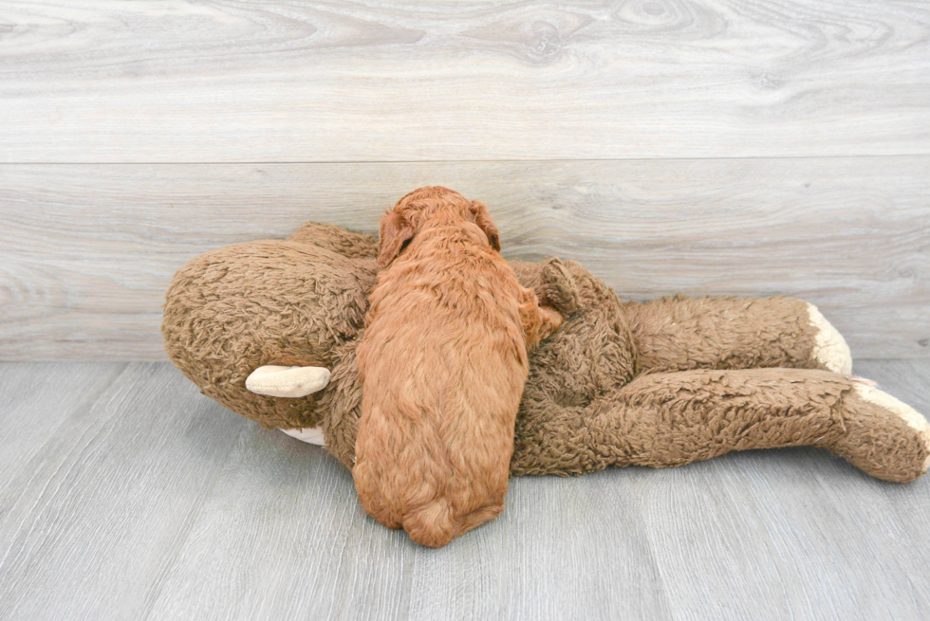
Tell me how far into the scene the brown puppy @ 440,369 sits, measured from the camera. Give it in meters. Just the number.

0.664

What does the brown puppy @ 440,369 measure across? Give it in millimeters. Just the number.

133

